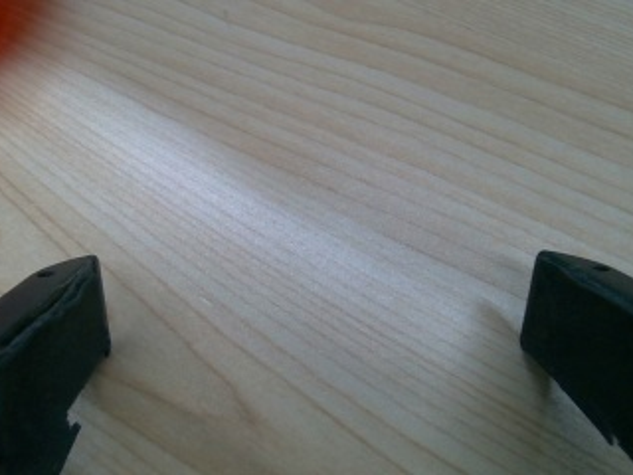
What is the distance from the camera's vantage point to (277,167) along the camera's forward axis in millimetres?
119

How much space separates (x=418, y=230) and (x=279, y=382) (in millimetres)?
52

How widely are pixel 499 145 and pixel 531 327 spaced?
58 mm

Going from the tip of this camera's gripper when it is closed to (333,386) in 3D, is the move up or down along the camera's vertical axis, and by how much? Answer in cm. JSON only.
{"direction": "down", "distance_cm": 2.4}

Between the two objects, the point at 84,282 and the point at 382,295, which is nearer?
the point at 84,282

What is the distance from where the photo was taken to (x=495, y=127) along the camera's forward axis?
0.429ft

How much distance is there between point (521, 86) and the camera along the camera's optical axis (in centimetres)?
13.9

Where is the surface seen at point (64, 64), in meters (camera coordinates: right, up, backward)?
(-0.081, 0.056, -0.131)

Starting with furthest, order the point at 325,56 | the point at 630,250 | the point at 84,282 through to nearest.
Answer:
the point at 325,56, the point at 630,250, the point at 84,282

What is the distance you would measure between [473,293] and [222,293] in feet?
0.20

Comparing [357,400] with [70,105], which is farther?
[70,105]

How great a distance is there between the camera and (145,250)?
0.10m

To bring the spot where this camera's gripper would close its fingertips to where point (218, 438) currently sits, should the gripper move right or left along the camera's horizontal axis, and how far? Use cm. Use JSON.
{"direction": "left", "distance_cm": 1.9}

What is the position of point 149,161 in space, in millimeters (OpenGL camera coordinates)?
(-47, 21, -117)

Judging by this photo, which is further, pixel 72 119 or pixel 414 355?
pixel 72 119

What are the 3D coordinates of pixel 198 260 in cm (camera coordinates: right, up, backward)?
(-3.0, -0.6, -10.5)

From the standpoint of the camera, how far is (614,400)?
0.235 ft

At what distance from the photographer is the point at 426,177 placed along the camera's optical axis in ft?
0.40

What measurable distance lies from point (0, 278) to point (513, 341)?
0.12 meters

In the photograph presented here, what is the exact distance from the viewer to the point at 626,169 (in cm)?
12.7

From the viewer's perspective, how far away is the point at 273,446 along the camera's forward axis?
8.9 centimetres

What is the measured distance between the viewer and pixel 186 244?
0.351 feet

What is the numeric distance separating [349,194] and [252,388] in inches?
2.18

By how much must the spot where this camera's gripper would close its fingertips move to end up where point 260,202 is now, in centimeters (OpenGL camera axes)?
(-1.4, 1.8, -0.1)

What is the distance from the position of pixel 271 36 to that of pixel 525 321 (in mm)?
113

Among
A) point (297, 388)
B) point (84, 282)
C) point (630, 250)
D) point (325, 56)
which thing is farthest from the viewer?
point (325, 56)

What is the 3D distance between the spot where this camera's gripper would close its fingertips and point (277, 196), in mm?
22
